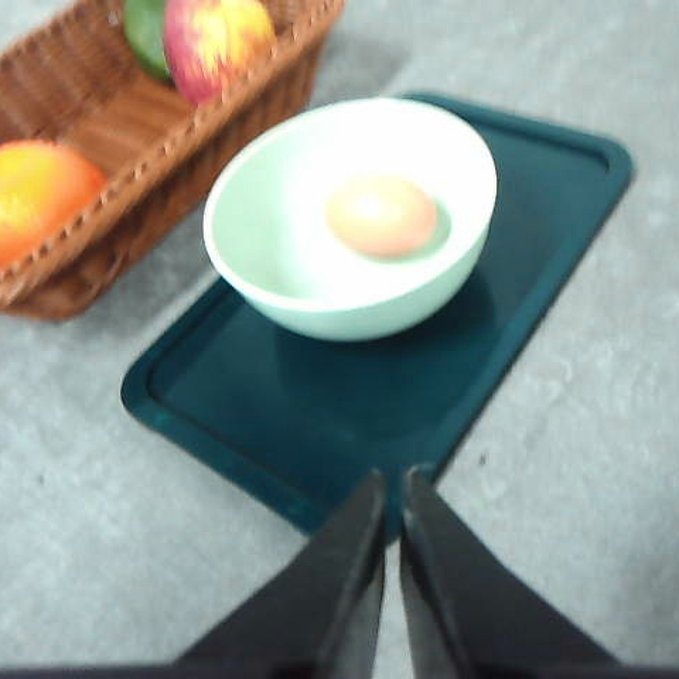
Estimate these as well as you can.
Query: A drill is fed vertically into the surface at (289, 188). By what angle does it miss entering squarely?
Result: around 63°
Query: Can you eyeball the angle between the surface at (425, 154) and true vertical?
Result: around 27°
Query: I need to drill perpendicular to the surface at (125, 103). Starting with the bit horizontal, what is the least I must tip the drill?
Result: around 87°
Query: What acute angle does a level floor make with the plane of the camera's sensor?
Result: around 37°
